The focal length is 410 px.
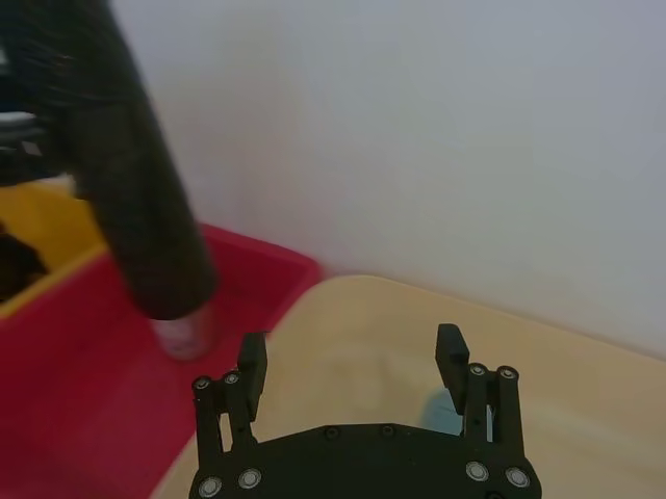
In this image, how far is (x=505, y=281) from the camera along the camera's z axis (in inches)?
11.70

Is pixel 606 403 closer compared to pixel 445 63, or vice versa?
pixel 445 63

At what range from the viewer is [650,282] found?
255 mm

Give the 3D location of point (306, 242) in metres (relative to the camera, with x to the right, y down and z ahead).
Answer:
(-0.025, -0.006, 0.358)

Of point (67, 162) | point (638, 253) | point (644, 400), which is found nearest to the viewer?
point (67, 162)

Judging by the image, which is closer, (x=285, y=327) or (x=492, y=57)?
(x=492, y=57)

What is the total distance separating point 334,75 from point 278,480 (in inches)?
9.43

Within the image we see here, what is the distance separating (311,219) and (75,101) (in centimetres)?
21.2

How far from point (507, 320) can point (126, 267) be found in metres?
0.246

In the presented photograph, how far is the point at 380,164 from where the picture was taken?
288 mm

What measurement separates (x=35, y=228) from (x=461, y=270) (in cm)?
45.4

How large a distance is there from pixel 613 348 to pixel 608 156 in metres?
0.127

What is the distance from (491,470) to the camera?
3.73 inches

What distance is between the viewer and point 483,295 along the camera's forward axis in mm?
312

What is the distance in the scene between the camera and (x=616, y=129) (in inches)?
8.64

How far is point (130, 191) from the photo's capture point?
17.5 cm

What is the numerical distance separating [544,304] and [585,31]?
17.7cm

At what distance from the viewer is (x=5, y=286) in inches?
14.71

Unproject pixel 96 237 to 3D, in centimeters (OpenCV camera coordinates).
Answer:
(-25.5, -1.3, 43.5)

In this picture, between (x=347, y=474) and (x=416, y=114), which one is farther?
(x=416, y=114)

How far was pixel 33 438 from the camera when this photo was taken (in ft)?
0.943

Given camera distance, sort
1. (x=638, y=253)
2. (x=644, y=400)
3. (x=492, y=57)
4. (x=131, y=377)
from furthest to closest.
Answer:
(x=131, y=377) > (x=644, y=400) > (x=638, y=253) > (x=492, y=57)

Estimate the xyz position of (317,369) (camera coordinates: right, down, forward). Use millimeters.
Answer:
(-14, 100, 339)
